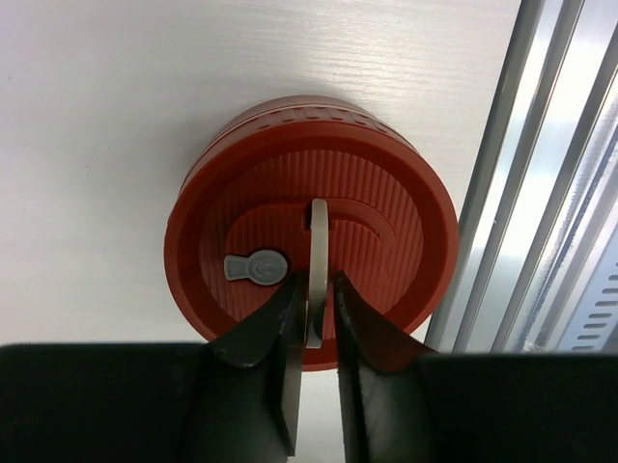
Relative to the camera, the point at column 294, row 283 sits at a depth of 0.13 meters.
The 3D distance between the point at column 29, row 98 and the round red lunch box at column 290, row 193 comes to 0.13 meters.
From where the picture was taken, the round red lunch box at column 290, row 193 is about 0.14 meters away.
In camera coordinates, the aluminium rail at column 541, row 193 has a depth of 0.21 meters.
